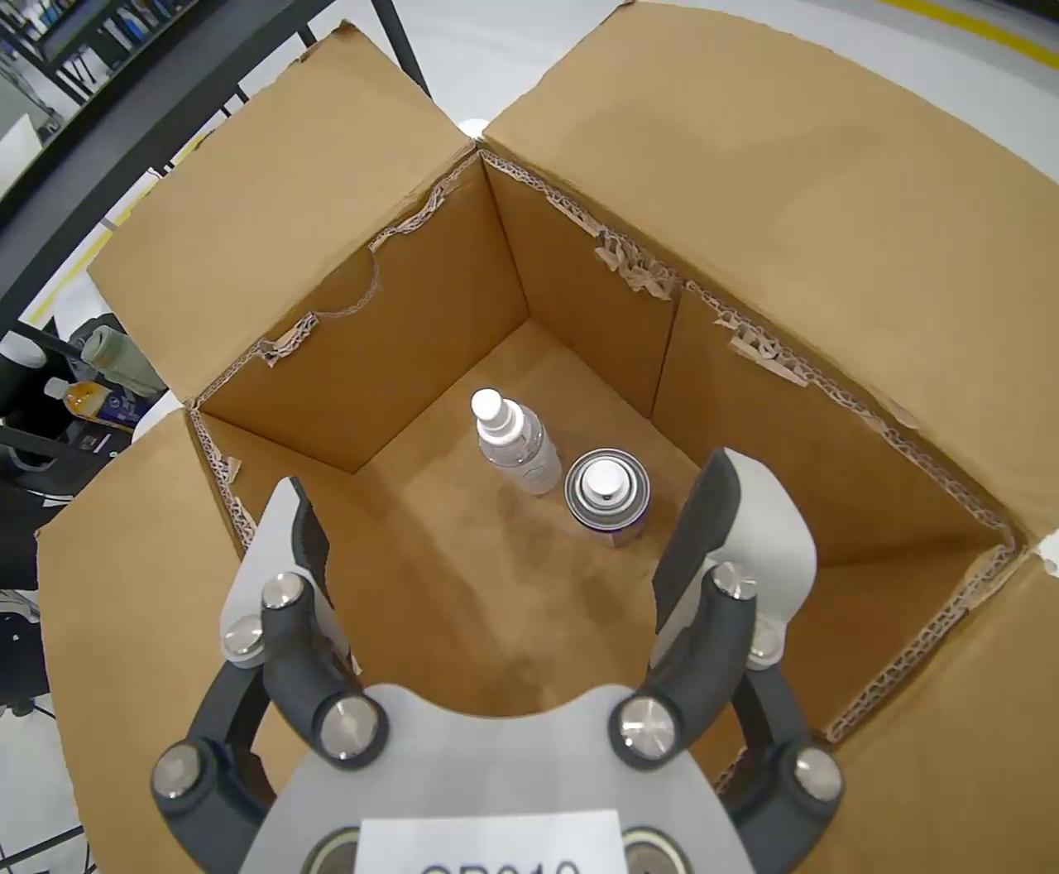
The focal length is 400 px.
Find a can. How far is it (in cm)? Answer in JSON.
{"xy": [608, 487], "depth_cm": 18.5}
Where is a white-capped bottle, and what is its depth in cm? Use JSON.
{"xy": [513, 438], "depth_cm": 20.8}
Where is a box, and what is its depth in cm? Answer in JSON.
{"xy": [715, 235], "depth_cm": 15.6}
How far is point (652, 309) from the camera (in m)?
0.194
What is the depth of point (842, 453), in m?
0.152
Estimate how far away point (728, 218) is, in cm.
15.6
